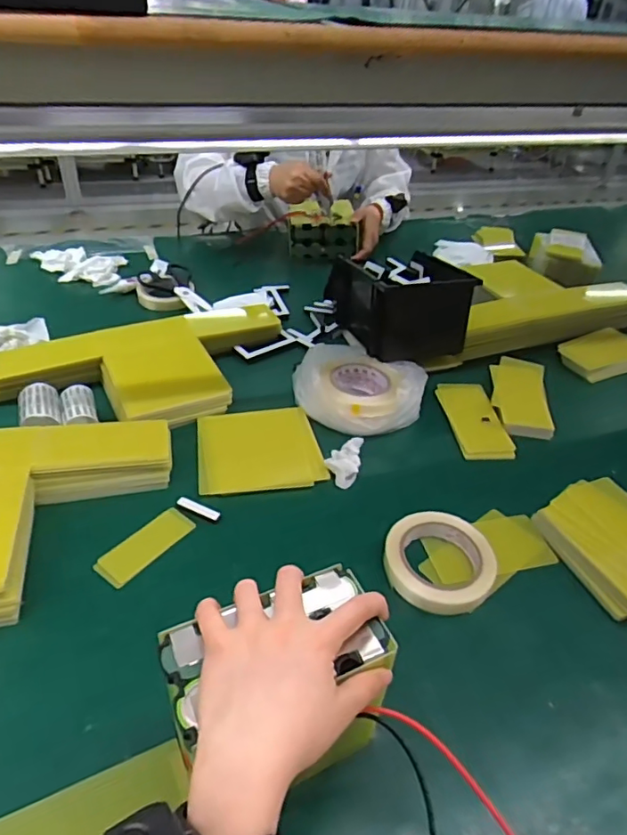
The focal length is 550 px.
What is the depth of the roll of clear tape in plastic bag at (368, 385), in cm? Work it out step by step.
Opposite edges: (292, 375), (420, 411)
Real size ≈ 18.7 cm
Size in pixels = sqrt((420 - 292)^2 + (411 - 375)^2) = 133 px
Distance from the camera = focal length * real size / size in pixels = 550 * 18.7 / 133 = 77.3 cm
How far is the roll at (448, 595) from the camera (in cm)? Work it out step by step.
Opposite edges: (383, 563), (497, 563)
Real size ≈ 11.8 cm
Size in pixels = 497 - 383 = 114 px
Distance from the camera = focal length * real size / size in pixels = 550 * 11.8 / 114 = 56.9 cm
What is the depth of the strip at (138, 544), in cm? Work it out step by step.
Opposite edges: (103, 578), (184, 514)
Real size ≈ 10.9 cm
Size in pixels = sqrt((184 - 103)^2 + (578 - 514)^2) = 103 px
Distance from the camera = focal length * real size / size in pixels = 550 * 10.9 / 103 = 58.2 cm
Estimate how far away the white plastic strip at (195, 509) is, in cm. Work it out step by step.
Opposite edges: (177, 500), (219, 518)
Real size ≈ 5.2 cm
Size in pixels = sqrt((219 - 177)^2 + (518 - 500)^2) = 46 px
Distance from the camera = focal length * real size / size in pixels = 550 * 5.2 / 46 = 62.2 cm
